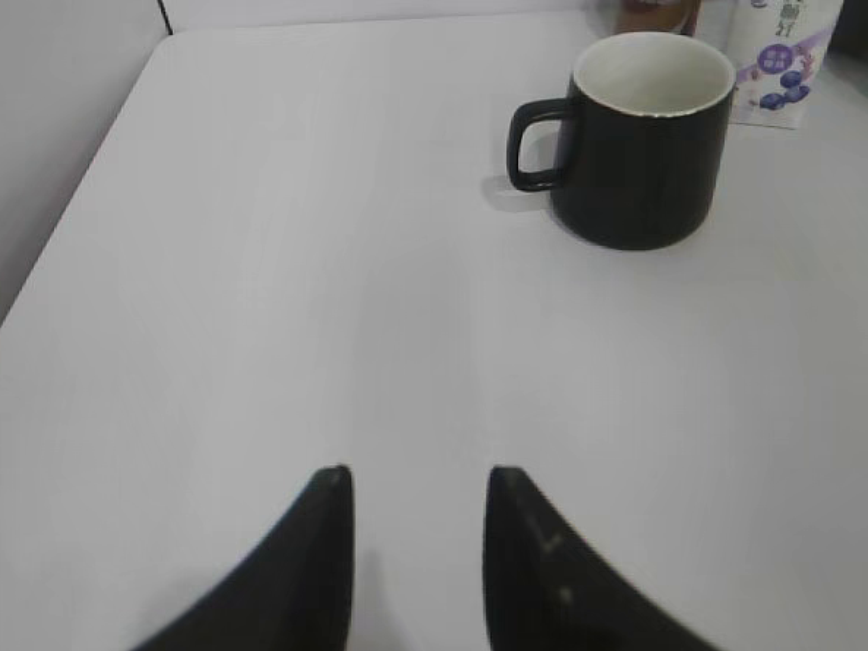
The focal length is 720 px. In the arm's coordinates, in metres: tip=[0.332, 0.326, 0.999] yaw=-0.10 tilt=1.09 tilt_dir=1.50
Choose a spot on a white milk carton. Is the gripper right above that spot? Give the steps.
White milk carton: at (777, 40)
Where the gripper would land: below the picture
Gap right in the picture ~ 0.213 m
Gap up in the picture ~ 0.358 m
Picture right, in the arm's axes = (cos(yaw), sin(yaw)) = (cos(-0.10), sin(-0.10)) = (0.995, -0.100)
Picture up, in the arm's axes = (-sin(yaw), cos(yaw)) = (0.100, 0.995)
Move = gap right * picture right + gap up * picture up = 0.213 * (0.995, -0.100) + 0.358 * (0.100, 0.995) = (0.248, 0.335) m
New position = tip + move = (0.332, 0.326) + (0.248, 0.335) = (0.580, 0.661) m
Distance to move = sqrt(0.248**2 + 0.335**2) = 0.417 m
Lined up (within 0.02 m)? 0.417 >= 0.02, so no
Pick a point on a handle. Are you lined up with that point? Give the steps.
Handle: at (543, 110)
Where the gripper would land: below the picture
Gap right in the picture ~ 0.065 m
Gap up in the picture ~ 0.281 m
Picture right, in the arm's axes = (cos(yaw), sin(yaw)) = (cos(-0.10), sin(-0.10)) = (0.995, -0.100)
Picture up, in the arm's axes = (-sin(yaw), cos(yaw)) = (0.100, 0.995)
Move = gap right * picture right + gap up * picture up = 0.065 * (0.995, -0.100) + 0.281 * (0.100, 0.995) = (0.093, 0.273) m
New position = tip + move = (0.332, 0.326) + (0.093, 0.273) = (0.425, 0.599) m
Distance to move = sqrt(0.093**2 + 0.273**2) = 0.288 m
Lined up (within 0.02 m)? 0.288 >= 0.02, so no
